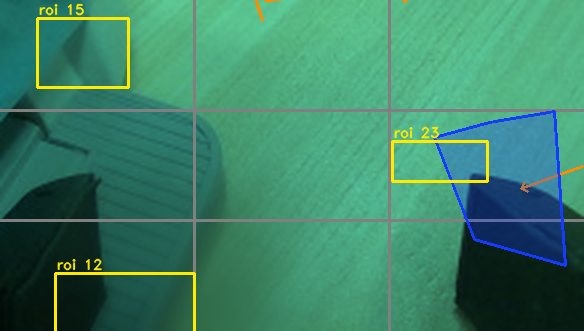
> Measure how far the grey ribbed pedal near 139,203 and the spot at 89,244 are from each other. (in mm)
about 34 millimeters
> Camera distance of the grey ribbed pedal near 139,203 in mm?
about 118 millimeters
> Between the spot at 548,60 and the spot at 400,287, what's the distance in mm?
about 68 millimeters
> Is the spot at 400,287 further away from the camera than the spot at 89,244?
yes
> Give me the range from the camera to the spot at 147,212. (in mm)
about 118 millimeters
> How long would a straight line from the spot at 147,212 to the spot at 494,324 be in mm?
about 68 millimeters
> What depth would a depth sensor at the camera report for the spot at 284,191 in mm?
about 128 millimeters
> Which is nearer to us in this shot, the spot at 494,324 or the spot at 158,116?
the spot at 494,324
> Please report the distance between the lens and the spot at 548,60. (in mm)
about 143 millimeters
